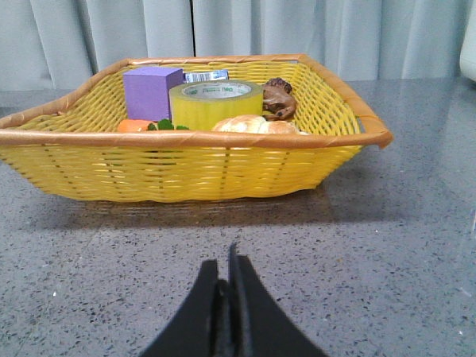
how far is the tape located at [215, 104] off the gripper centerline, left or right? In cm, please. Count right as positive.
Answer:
-0.9
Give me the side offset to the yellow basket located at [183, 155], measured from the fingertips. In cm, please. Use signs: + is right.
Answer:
-2.9
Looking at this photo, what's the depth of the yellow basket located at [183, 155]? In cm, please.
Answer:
26.4
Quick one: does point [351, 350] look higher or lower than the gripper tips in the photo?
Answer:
lower
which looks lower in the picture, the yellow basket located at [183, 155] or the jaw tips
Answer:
the jaw tips
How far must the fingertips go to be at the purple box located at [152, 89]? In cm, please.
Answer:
41.5
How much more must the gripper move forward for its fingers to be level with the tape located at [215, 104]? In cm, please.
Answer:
31.9
